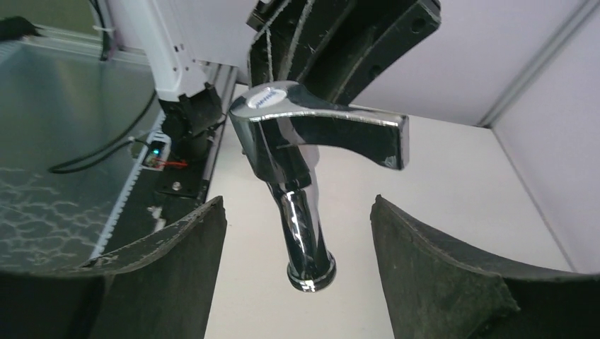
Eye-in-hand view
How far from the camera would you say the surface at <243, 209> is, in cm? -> 52.2 cm
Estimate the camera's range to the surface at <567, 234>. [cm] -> 62.6 cm
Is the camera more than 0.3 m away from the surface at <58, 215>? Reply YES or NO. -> YES
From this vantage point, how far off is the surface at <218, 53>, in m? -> 0.750 m
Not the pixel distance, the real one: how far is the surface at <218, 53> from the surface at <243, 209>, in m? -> 0.436 m
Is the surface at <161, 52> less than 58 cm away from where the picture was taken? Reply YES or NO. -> YES
